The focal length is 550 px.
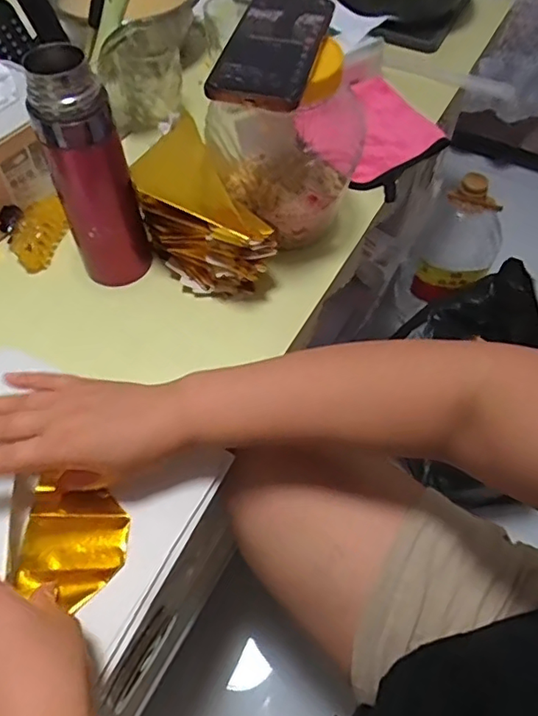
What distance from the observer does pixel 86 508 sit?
1.427 ft

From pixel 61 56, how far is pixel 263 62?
0.151 meters

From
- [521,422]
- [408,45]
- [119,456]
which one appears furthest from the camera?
[408,45]

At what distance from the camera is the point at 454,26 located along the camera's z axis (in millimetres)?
863

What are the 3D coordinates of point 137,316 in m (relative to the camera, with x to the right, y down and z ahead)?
(-0.132, -0.042, 0.554)

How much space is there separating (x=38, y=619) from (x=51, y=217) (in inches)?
15.70

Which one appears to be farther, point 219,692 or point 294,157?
point 219,692

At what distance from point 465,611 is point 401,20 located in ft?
2.728

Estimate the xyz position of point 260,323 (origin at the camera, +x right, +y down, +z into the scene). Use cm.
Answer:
(-0.9, -3.5, 55.4)

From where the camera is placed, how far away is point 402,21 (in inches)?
32.86

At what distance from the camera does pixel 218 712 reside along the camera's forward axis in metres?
0.934

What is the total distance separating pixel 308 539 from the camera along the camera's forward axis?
1.500 ft

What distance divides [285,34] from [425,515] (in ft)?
1.368

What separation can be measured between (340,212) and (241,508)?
1.074 ft

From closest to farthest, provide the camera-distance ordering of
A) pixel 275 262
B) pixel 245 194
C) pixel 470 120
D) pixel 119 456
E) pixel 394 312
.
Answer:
pixel 119 456 < pixel 245 194 < pixel 275 262 < pixel 394 312 < pixel 470 120

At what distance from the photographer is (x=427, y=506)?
47.9 cm

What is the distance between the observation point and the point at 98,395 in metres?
0.413

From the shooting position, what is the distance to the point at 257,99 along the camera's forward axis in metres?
0.406

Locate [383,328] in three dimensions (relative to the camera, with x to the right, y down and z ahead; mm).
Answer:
(233, -61, 1125)

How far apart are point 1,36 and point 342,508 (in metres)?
0.616

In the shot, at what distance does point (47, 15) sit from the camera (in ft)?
2.059

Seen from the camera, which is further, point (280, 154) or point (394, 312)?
point (394, 312)

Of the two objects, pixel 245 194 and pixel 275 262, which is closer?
pixel 245 194
